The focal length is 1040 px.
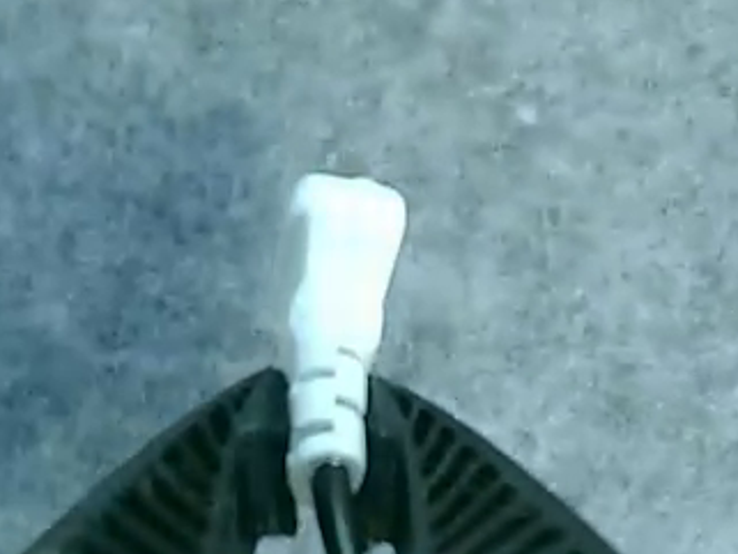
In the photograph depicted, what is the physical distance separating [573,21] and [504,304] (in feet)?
0.18

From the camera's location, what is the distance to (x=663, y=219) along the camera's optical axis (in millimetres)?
189

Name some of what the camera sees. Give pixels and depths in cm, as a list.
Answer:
- white plug (341,258): 13.2 cm

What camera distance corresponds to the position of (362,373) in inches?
5.03

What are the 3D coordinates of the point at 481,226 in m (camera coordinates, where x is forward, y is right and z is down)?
(0.187, 0.020, -0.009)

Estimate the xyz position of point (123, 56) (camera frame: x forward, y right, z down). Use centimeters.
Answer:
(18.8, -4.5, -4.0)

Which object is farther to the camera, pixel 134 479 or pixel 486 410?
pixel 486 410

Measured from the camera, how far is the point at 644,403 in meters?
0.18

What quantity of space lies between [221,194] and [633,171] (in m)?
0.07

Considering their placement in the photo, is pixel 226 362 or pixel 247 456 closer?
pixel 247 456

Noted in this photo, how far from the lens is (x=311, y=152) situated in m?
0.19

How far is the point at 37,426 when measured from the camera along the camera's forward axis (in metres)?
0.18

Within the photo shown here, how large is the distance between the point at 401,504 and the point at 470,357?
0.07 metres

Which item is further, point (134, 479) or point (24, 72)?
point (24, 72)

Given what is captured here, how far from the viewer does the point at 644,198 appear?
18.9 centimetres

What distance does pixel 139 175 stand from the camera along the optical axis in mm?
185

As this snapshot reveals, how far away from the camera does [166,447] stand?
4.45 inches

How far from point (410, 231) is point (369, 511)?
74 millimetres
